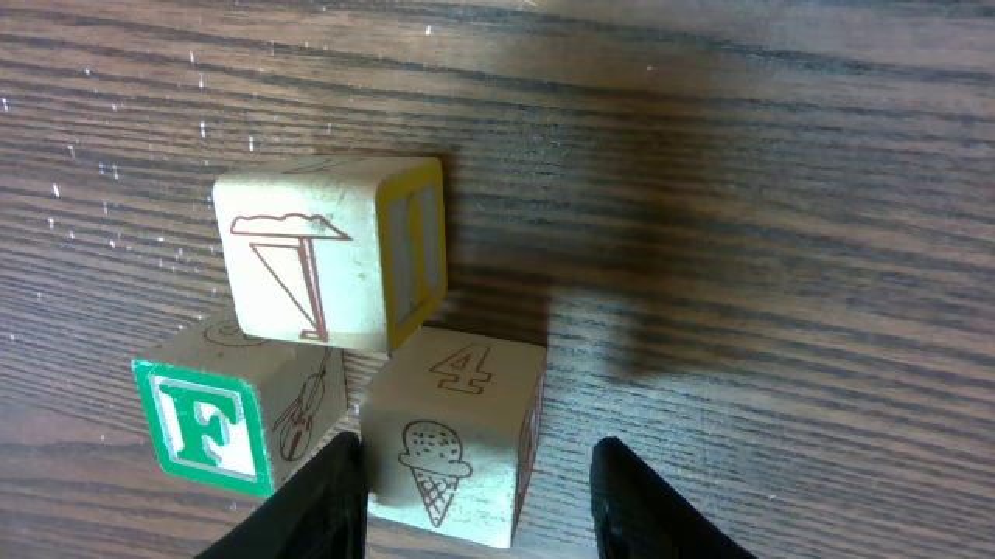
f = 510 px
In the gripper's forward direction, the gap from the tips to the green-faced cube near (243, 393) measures 0.7 centimeters.
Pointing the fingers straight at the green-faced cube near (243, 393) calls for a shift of 4.8 centimeters left and 1.0 centimeters up.
